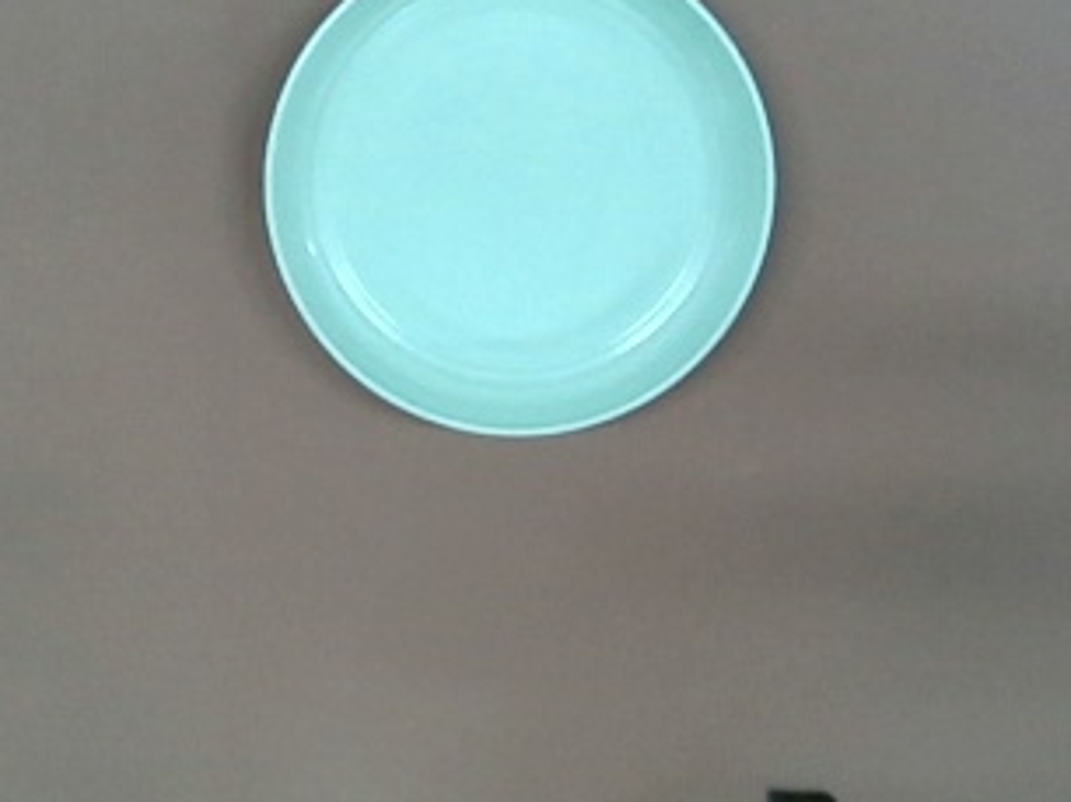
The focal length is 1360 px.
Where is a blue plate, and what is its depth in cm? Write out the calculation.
Pixel: (516, 162)
Edges: (267, 183), (771, 183)
Size in the image = 771 - 267 = 504 px
Real size ~ 19.7 cm
Depth = focal length * real size / size in the image = 1360 * 19.7 / 504 = 53.2 cm
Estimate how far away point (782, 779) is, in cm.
61.8
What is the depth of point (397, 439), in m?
0.581
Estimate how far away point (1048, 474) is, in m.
0.579
